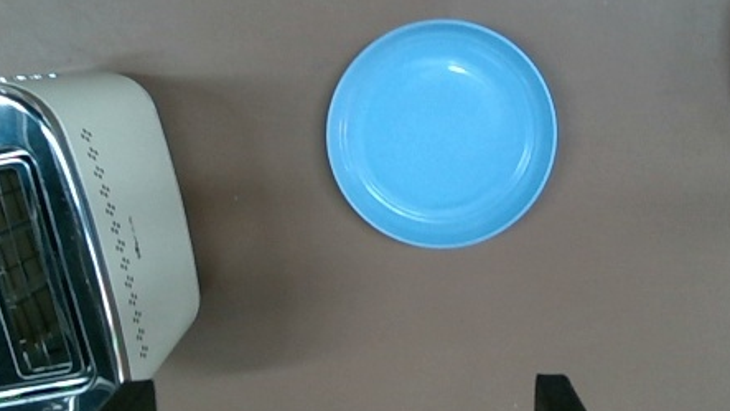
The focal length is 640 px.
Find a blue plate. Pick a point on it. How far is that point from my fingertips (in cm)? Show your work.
Where the fingertips would meet: at (350, 390), depth: about 16.4 cm
Blue plate: at (442, 124), depth: about 56.7 cm
Forward = object depth - fingertip depth = 56.7 - 16.4 = 40.3 cm
Right of the fingertips: about 5.6 cm
Down from the fingertips: about -8.4 cm
Straight-line distance = sqrt(forward^2 + right^2 + down^2) = sqrt(40.3^2 + 5.6^2 + (-8.4)^2) = 41.5 cm
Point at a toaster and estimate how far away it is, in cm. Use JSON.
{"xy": [28, 264], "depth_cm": 42.3}
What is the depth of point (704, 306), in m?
0.600
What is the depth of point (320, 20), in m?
0.560
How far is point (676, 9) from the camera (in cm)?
55.8
